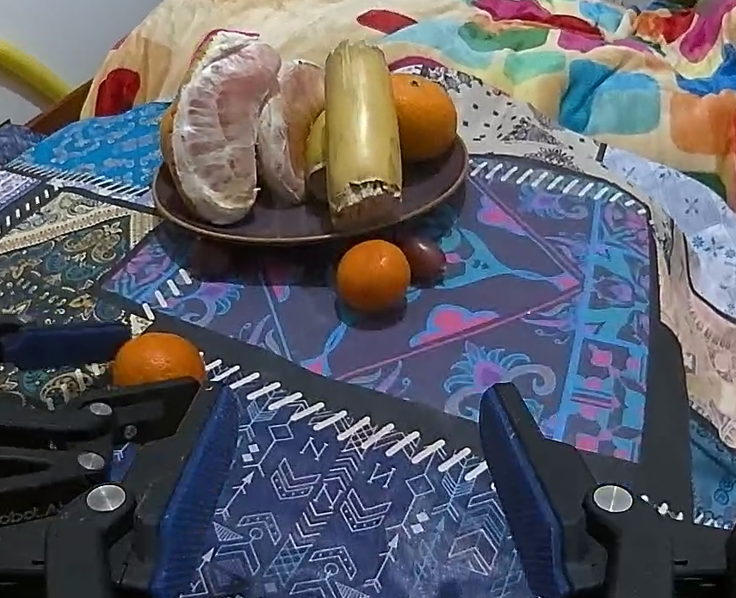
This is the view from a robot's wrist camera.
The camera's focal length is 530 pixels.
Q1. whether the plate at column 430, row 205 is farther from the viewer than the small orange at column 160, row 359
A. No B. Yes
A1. B

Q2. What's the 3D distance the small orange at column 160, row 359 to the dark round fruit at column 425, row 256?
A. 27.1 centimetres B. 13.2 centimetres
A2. B

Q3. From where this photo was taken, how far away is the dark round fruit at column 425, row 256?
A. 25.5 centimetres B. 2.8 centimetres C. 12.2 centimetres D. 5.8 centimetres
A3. A

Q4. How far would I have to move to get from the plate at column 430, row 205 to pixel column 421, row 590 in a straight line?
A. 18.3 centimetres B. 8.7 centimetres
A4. A

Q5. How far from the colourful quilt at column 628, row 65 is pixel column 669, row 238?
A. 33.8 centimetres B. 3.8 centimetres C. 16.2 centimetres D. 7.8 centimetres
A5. A

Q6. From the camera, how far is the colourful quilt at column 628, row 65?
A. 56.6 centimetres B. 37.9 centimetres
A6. A

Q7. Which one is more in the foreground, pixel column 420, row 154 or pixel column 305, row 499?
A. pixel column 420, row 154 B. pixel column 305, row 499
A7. B

